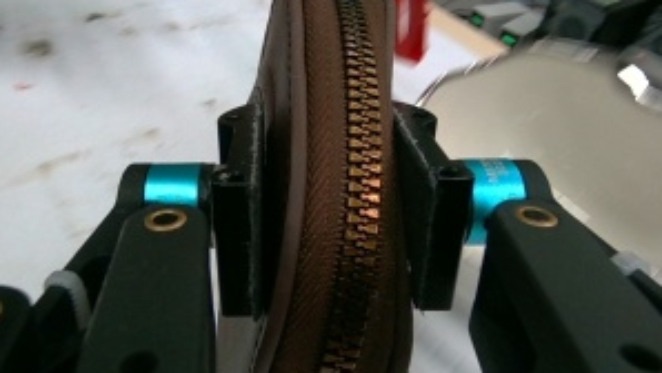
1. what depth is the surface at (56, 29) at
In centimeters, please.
38.9 cm
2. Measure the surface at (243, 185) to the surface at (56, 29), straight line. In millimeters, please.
402 mm
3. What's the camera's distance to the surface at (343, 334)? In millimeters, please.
95 mm
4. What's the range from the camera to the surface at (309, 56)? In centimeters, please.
10.5 cm
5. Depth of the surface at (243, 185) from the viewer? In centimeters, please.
8.1 cm
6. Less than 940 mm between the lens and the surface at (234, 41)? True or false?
true
